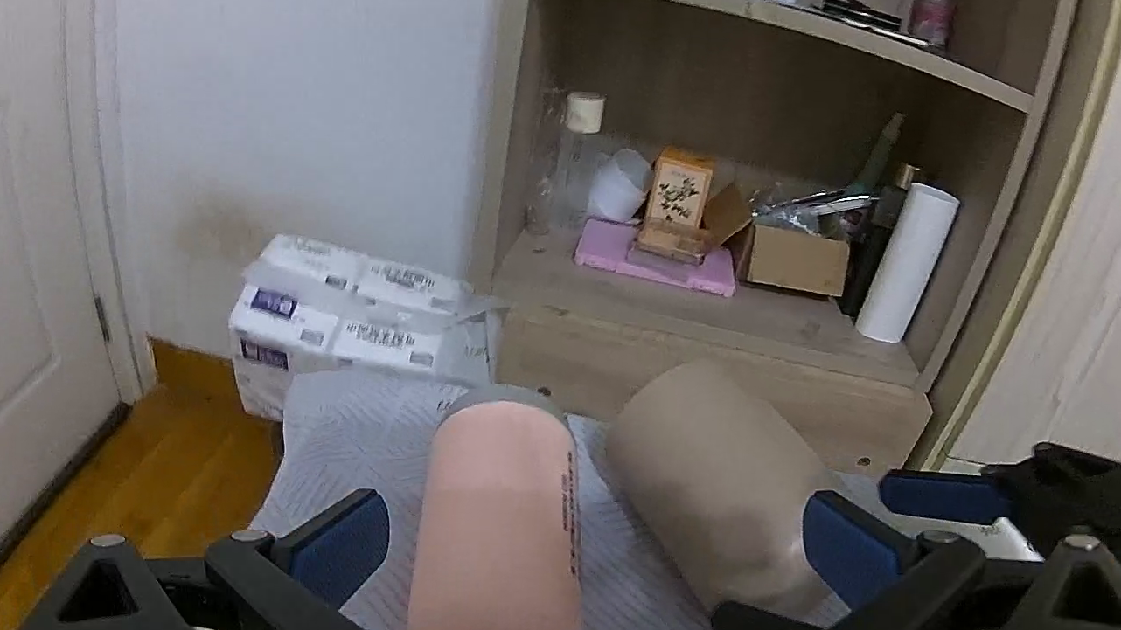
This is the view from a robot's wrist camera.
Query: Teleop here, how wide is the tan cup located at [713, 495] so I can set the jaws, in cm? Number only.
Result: 7.3
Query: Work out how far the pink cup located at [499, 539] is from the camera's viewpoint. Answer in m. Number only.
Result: 0.206
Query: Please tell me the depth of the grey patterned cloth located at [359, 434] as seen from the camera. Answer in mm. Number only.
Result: 310
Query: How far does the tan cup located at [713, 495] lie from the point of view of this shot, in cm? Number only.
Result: 24.0
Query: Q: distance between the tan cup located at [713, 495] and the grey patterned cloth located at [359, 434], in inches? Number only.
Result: 7.0
